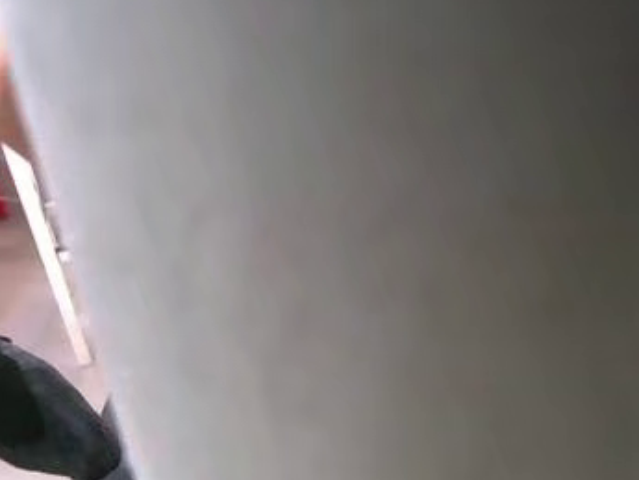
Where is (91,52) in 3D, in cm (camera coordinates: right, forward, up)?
(-1.4, 4.9, 1.2)

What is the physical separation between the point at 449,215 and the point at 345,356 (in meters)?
0.012

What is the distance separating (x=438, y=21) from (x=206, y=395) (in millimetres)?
31

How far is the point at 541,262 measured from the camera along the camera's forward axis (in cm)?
4.5

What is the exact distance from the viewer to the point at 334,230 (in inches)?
1.86

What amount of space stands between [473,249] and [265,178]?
0.045 feet

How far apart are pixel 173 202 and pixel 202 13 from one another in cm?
1.2

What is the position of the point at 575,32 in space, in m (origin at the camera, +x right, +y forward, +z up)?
(0.014, 0.041, 0.011)

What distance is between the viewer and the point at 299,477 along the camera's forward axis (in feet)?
0.179

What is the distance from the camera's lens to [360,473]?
0.053m

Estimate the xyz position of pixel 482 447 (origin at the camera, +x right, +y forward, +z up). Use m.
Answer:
(0.011, 0.050, -0.014)

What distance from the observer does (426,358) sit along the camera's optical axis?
4.9cm

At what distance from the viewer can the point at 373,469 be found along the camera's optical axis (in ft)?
0.172

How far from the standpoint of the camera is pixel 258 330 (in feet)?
0.168

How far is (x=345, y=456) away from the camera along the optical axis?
0.053 metres

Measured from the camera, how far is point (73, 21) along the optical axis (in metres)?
0.049

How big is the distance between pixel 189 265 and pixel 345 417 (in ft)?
0.049

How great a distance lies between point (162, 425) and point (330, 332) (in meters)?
0.018
